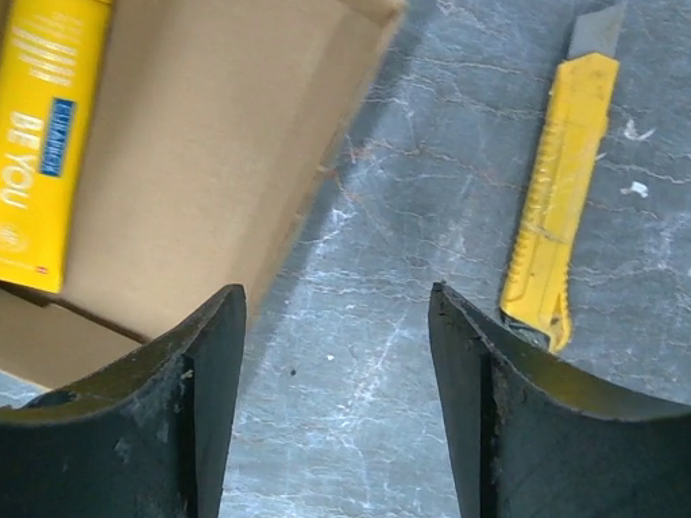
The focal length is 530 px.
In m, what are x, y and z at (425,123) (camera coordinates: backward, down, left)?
(-0.221, -0.058, -0.034)

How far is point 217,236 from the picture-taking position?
23.9 centimetres

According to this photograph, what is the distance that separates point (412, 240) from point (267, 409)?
10.9cm

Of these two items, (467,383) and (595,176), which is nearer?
(467,383)

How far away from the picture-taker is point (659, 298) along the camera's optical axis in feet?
0.773

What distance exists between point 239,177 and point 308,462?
145 millimetres

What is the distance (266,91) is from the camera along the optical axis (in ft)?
0.724

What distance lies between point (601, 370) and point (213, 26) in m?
0.230

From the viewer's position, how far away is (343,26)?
0.212 meters

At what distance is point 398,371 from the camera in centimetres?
25.2

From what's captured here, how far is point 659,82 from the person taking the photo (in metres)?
0.211

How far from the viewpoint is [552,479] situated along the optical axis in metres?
0.072

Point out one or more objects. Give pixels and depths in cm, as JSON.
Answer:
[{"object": "yellow utility knife", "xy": [560, 220], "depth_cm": 21.6}, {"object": "box", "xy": [226, 85], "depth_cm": 22.0}]

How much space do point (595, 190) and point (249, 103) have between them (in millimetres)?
153

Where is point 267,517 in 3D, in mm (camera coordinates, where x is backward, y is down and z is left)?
(-278, 134, 40)

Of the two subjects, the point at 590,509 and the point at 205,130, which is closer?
the point at 590,509

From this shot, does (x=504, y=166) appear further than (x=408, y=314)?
No

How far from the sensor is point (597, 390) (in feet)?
0.254
